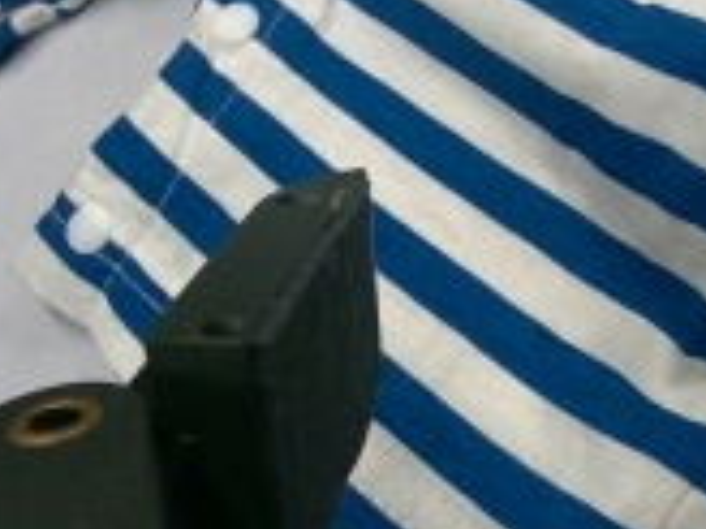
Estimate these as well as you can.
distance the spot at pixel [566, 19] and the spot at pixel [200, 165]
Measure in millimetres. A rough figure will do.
About 74 millimeters, straight-line.

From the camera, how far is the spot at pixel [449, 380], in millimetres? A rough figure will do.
It's 148 millimeters away.

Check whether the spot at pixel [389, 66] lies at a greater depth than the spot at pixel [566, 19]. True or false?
True.

